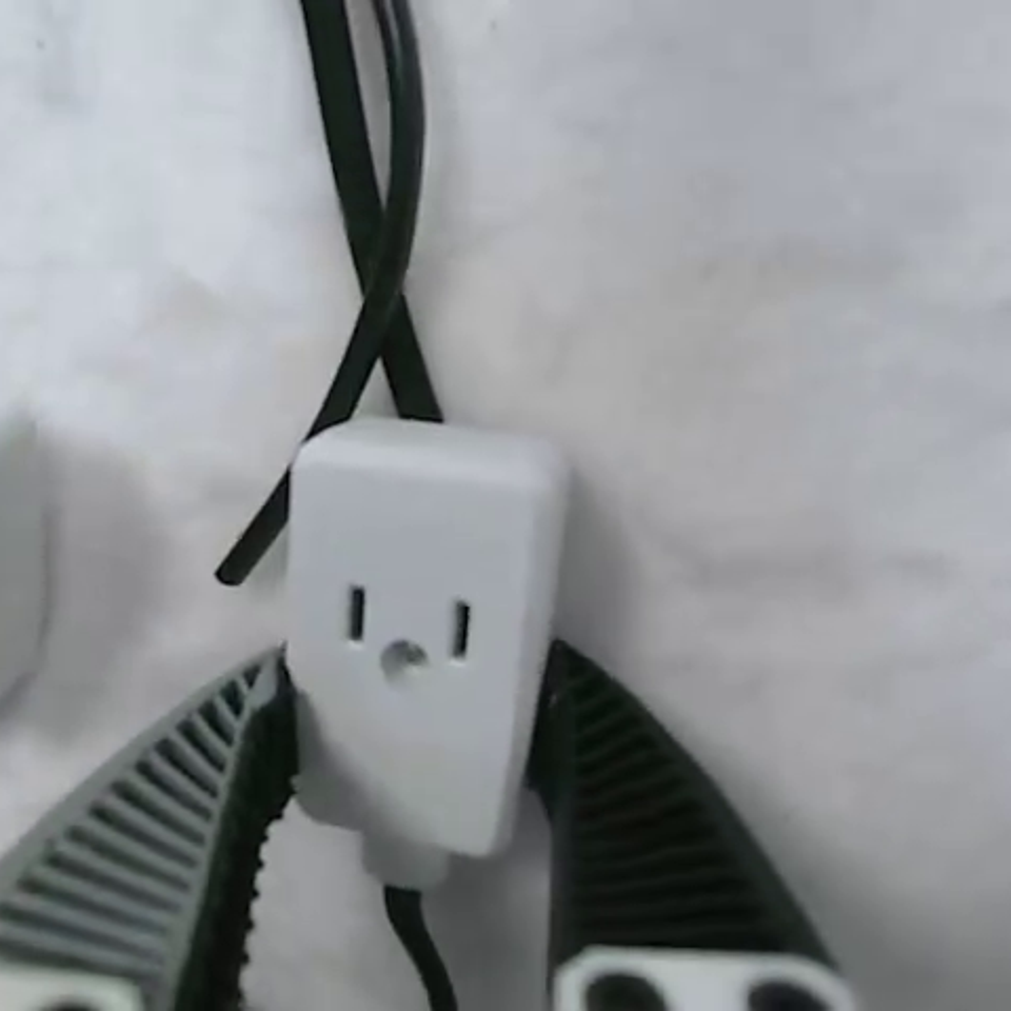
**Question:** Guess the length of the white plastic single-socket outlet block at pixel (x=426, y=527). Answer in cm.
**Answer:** 4.9 cm or so.

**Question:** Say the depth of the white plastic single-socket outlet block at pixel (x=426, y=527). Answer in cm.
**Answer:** That's 9.9 cm.

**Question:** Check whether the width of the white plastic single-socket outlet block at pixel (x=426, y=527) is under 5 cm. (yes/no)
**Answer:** Yes

